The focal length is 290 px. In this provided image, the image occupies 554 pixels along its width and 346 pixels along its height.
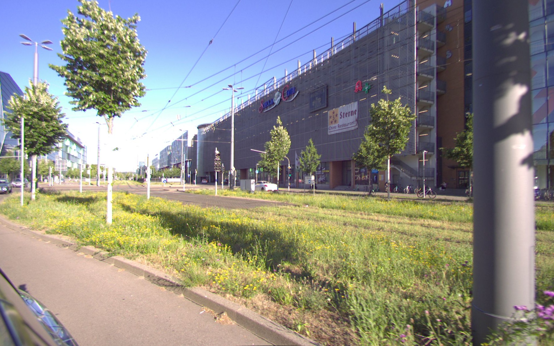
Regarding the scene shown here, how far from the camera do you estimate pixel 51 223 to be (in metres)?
8.39

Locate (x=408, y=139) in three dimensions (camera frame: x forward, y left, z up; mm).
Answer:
(16466, -7770, 1782)

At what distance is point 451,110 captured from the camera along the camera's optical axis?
36329 mm

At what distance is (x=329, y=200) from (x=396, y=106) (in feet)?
22.5

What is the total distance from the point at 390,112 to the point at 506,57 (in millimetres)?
15435

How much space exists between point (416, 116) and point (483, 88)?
15.6m

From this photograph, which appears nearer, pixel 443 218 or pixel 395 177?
pixel 443 218

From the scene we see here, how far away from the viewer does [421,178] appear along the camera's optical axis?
34.6m

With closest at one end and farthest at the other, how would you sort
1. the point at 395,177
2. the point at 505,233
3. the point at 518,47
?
1. the point at 518,47
2. the point at 505,233
3. the point at 395,177

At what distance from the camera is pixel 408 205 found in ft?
47.2

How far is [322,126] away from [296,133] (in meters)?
8.61

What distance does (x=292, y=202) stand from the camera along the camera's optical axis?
18799 millimetres

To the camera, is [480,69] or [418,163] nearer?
[480,69]

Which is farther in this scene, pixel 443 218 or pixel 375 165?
pixel 375 165

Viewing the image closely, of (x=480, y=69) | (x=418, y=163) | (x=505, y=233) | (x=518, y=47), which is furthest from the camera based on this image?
(x=418, y=163)

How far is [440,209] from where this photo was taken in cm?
1374

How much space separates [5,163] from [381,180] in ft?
246

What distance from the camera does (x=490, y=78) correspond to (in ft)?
7.00

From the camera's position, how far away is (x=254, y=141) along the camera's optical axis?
254ft

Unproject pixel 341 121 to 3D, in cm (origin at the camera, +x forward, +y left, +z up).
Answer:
(4576, -1094, 774)

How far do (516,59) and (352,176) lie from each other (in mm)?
43357

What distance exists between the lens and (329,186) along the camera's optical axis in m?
49.1

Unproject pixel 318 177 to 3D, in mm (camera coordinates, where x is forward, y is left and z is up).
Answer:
(51930, -8343, -888)
